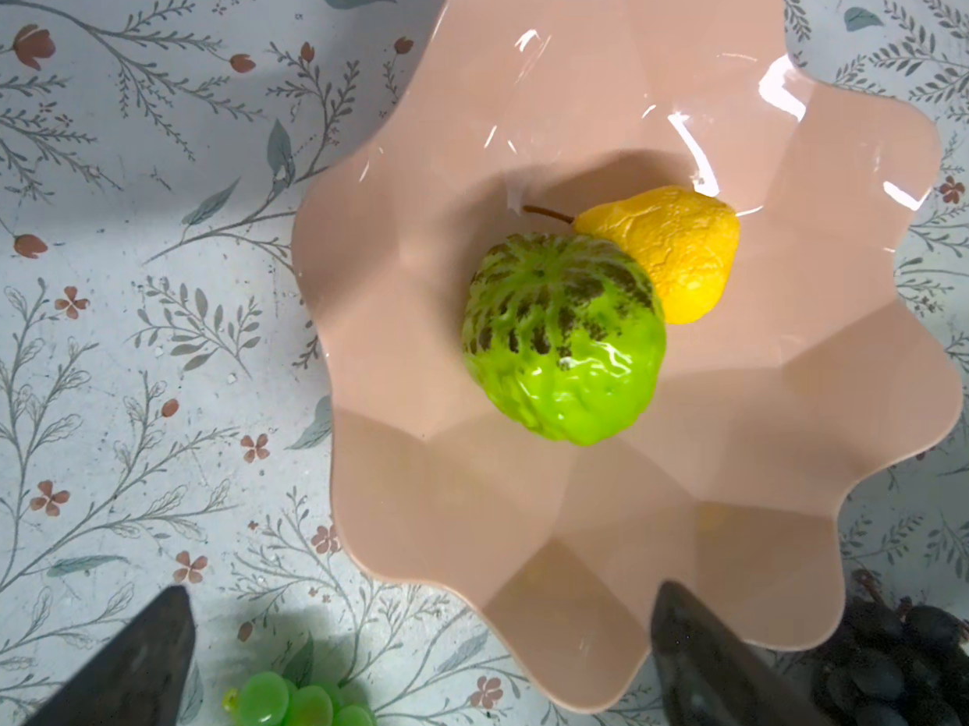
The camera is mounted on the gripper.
to get centred horizontally in the frame, the yellow fruit at (671, 227) needs to go left.
Horizontal side of the fingertips where the bumpy green ball appears: right
Compared with the fruit bowl at (577, 97), the jaws are further to the left in the image.
In image terms, the vertical direction the yellow fruit at (671, 227) must move to reach the fruit bowl at (577, 97) is up.
